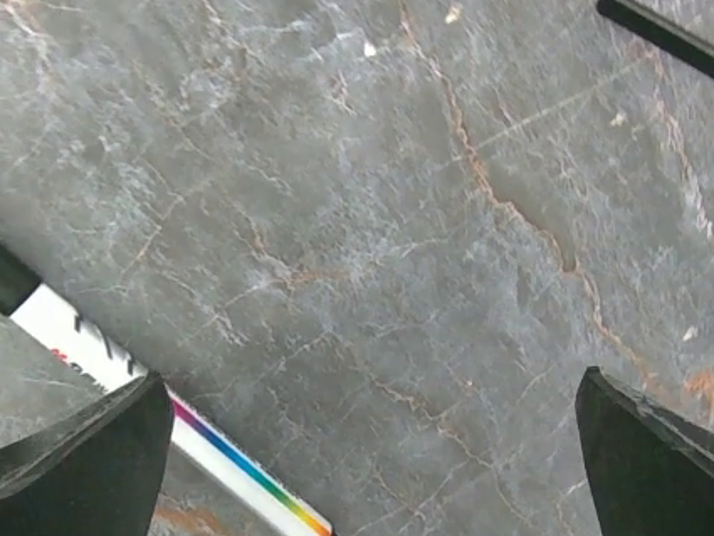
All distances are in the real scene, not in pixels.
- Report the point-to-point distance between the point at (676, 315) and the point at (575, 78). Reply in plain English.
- Straight line: 3.2 in.
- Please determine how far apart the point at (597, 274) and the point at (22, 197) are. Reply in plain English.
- They're about 6.0 in apart.
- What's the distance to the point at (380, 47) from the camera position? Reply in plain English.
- Its depth is about 7.1 in.
